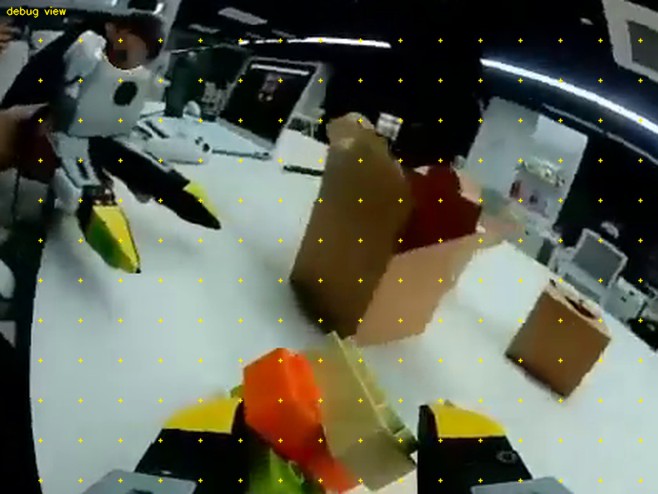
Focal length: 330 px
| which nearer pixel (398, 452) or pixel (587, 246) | pixel (398, 452) |
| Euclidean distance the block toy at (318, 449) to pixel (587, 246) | 269.0 centimeters |
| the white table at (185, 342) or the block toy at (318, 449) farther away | the white table |
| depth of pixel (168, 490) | 4.9 centimeters |
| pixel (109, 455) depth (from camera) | 9.8 centimeters |
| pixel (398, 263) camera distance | 20.8 centimeters |
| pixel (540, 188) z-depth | 336.4 centimeters |
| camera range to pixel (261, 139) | 77.8 centimeters |
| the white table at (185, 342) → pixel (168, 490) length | 14.4 centimeters |
